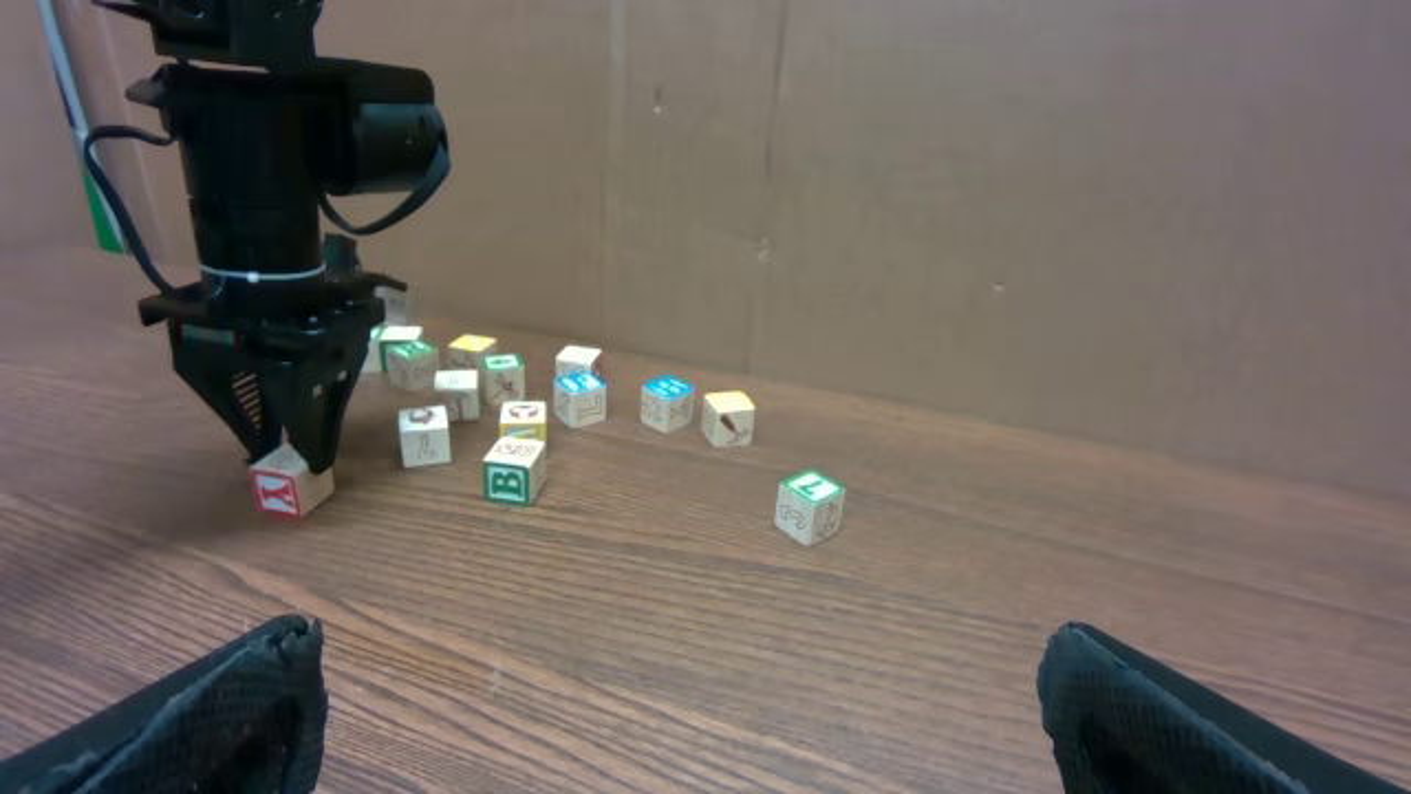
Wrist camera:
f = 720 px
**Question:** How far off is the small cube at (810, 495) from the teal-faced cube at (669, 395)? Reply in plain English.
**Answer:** It's about 6.0 inches.

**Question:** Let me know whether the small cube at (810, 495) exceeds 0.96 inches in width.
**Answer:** yep

